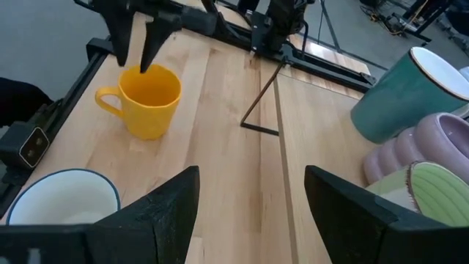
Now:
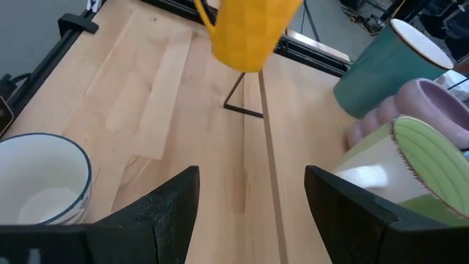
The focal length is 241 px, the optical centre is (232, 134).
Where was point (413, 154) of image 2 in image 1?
[431, 194]
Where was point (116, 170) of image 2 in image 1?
[139, 191]
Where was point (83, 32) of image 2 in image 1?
[109, 55]
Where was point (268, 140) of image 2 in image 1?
[284, 170]
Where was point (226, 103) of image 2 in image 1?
[244, 121]
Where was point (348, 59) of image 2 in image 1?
[367, 72]
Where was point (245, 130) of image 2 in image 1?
[261, 148]
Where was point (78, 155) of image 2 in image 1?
[107, 187]
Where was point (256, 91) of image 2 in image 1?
[272, 107]
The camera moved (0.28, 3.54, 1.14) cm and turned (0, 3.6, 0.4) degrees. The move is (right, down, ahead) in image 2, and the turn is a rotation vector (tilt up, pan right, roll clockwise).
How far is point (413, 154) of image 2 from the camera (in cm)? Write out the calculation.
Match in image 1: (431, 194)
Lens distortion: small
Without the rotation = (431, 194) rotated by (0, -3.6, -0.4) degrees = (407, 190)
Shift in y = 190 − 154 = 36 px
Pixels from centre = 190 − 134 = 56 px
Depth = (focal length × move down − pixels from centre × move ahead) / shift = (241 × 3.54 − 56 × 1.14) / 36 = (853.14 − 63.84) / 36 = 789.3 / 36 = 21.9 cm
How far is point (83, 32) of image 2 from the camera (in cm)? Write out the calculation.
Match in image 1: (109, 55)
Lens distortion: small
Without the rotation = (109, 55) rotated by (0, -3.6, -0.4) degrees = (89, 53)
Shift in y = 53 − 32 = 21 px
Pixels from centre = 53 − 134 = -81 px
Depth = (focal length × move down − pixels from centre × move ahead) / shift = (241 × 3.54 − (-81) × 1.14) / 21 = (853.14 − (-92.34)) / 21 = 945.48 / 21 = 45.0 cm
